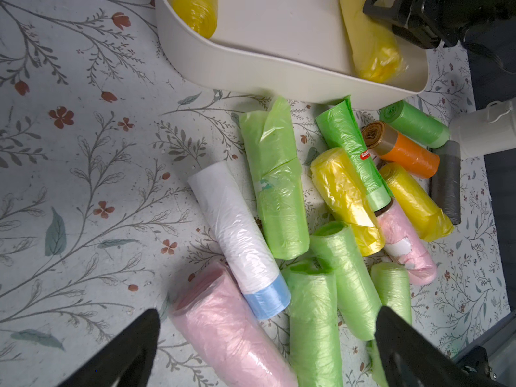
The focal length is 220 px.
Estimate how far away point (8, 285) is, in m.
0.159
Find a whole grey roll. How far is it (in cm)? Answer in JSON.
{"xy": [445, 184], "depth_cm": 39.5}
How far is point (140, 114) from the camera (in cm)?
21.0
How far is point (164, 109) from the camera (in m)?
0.221
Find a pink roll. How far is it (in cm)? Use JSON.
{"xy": [212, 317], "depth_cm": 18.0}
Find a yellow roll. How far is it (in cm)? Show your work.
Pixel: (336, 179)
Endpoints: (322, 153), (375, 252)
Span in pixels = sqrt((375 - 322)**2 + (252 - 153)**2) = 112 px
True span ~ 13.4 cm
Depth = focal length * true span / span in pixels = 220 * 13.4 / 112 = 26.3 cm
